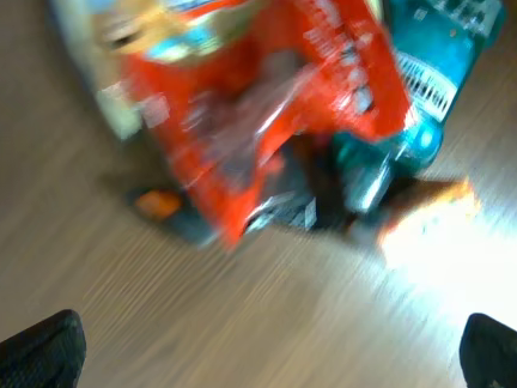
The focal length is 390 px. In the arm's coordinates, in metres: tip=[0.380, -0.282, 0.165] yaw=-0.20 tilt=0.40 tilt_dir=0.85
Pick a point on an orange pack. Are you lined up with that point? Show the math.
Orange pack: pixel (302, 78)
Where the gripper would land: (224, 232)
Offset right in the picture ≈ 0.042 m
Offset up in the picture ≈ 0.086 m
Picture right, in the arm's axes = (cos(yaw), sin(yaw)) = (cos(-0.20), sin(-0.20)) = (0.980, -0.199)
Picture up, in the arm's axes = (-sin(yaw), cos(yaw)) = (0.199, 0.980)
Move = offset right * picture right + offset up * picture up = 0.042 * (0.980, -0.199) + 0.086 * (0.199, 0.980) = (0.058, 0.076) m
Target = tip + move = (0.380, -0.282) + (0.058, 0.076) = (0.438, -0.206) m
Distance to move = sqrt(0.058^2 + 0.076^2) = 0.096 m
Lined up (within 0.02 m)? 0.096 >= 0.02, so no
